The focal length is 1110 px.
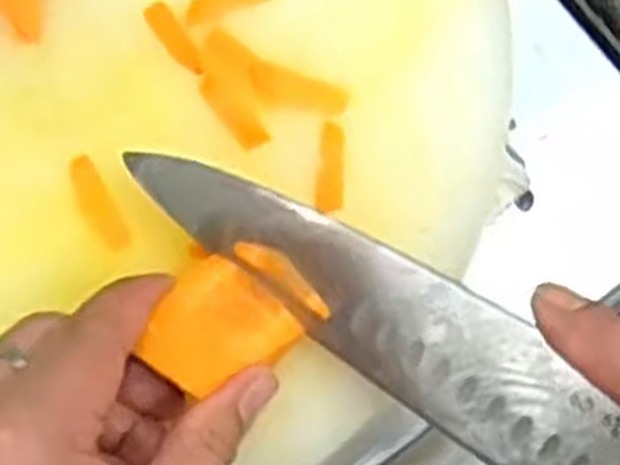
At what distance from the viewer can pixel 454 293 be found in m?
0.34

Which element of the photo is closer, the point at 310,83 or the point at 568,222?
the point at 310,83

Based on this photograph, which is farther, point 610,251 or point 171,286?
point 610,251

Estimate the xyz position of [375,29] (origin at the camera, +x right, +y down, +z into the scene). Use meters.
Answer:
(0.023, -0.072, 0.392)

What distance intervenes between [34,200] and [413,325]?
142 mm

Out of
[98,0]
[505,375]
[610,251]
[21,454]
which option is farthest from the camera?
[610,251]

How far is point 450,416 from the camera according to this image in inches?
13.50

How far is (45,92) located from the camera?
1.316 feet

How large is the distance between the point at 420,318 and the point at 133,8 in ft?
0.52

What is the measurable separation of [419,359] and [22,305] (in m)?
0.14

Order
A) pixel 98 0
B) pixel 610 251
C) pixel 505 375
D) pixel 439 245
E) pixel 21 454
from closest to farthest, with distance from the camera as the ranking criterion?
pixel 21 454 → pixel 505 375 → pixel 439 245 → pixel 98 0 → pixel 610 251

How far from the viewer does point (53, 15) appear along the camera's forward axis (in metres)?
0.41

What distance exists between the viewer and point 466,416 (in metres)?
0.34

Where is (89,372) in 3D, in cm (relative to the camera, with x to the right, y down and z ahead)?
(-5.9, 3.8, 30.6)

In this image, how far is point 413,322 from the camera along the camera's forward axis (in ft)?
1.13

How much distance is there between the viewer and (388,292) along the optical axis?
0.34 m

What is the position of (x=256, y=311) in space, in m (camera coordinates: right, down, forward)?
(-0.017, 0.025, 0.351)

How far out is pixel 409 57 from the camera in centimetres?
38.6

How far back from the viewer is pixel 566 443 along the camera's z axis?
0.33 meters

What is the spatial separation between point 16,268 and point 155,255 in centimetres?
4.9

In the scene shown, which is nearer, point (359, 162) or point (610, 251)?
point (359, 162)

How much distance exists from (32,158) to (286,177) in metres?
0.09

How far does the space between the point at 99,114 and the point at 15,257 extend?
0.06 m
